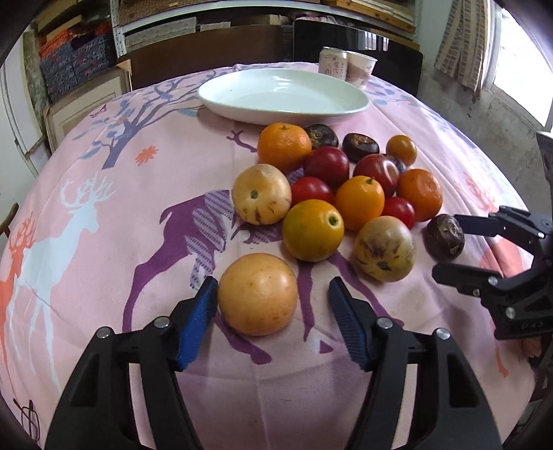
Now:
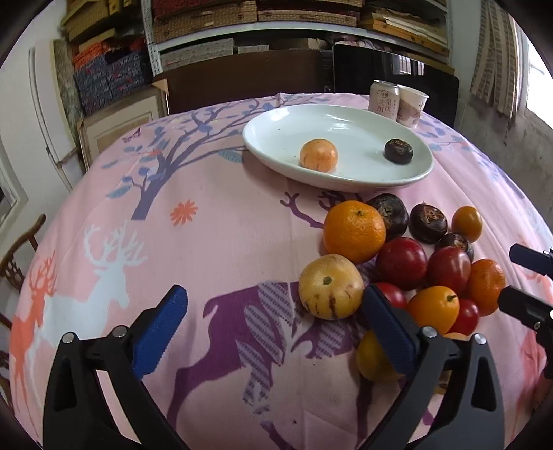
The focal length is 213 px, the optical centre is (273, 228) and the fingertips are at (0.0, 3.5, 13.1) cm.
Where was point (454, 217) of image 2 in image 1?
[388, 144]
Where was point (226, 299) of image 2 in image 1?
[178, 207]
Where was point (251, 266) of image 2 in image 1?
[200, 182]
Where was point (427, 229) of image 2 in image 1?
[357, 149]
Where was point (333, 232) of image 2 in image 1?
[263, 144]
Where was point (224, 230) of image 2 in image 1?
[179, 161]
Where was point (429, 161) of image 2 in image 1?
[365, 103]
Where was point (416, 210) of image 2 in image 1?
[348, 137]
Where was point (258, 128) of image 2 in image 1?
[211, 87]
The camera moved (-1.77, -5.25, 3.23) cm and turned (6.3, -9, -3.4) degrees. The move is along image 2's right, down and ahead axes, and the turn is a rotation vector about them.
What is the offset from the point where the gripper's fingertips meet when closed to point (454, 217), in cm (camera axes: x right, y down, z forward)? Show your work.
Same point in image 1: (388, 144)
Lens distortion: too large to triangulate
Depth by eye: about 15.4 cm
Right of the camera: about 18.0 cm
Down from the camera: about -1.1 cm
Offset = (right, down, depth) - fingertips = (18.0, -1.1, 15.4) - (0.0, 3.5, 13.1) = (18.0, -4.6, 2.3) cm
Would the fingertips close on that exact spot? no
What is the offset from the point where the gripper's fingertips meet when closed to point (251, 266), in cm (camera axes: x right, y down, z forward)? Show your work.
Same point in image 1: (200, 182)
Lens distortion: small
Corrected for the turn = (200, 182) rotated by (-6.3, 9, 3.4) degrees = (239, 204)
Shift in y = 204 - 266 = -62 px
Pixels from centre = 204 - 228 = -24 px
Depth = (focal length * move down - pixels from centre * move ahead) / shift = (213 * (-5.25) - (-24) * 3.23) / (-62) = (-1118.25 - (-77.52)) / (-62) = -1040.73 / (-62) = 16.8 cm
Right of the camera = (x - centre x) * depth / focal length = (251 - 273) * 16.8 / 213 = -1.7 cm
Down from the camera = (y - centre y) * depth / focal length = (266 - 228) * 16.8 / 213 = 3.0 cm
Offset = (right, down, depth) - fingertips = (-1.7, 3.0, 16.8) - (0.0, 3.5, 13.1) = (-1.7, -0.5, 3.7) cm
Would the fingertips close on that exact spot? no
